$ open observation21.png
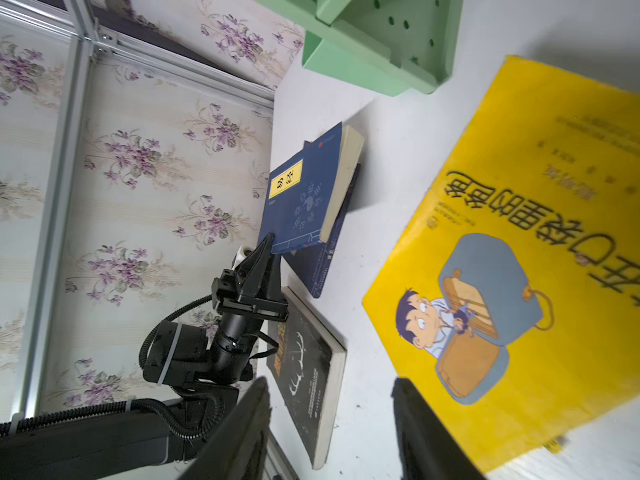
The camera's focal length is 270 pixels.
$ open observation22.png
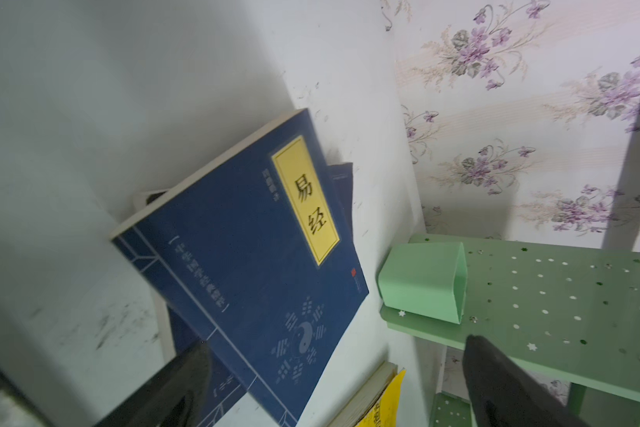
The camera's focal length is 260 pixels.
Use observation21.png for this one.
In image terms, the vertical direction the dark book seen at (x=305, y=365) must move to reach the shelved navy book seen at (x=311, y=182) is up.
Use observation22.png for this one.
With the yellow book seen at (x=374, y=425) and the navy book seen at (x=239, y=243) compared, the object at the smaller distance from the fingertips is the navy book.
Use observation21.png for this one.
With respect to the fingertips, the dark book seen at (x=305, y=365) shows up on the left side of the frame.
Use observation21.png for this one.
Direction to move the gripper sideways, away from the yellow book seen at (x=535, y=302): left.
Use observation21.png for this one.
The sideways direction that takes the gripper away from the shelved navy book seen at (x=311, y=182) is right.
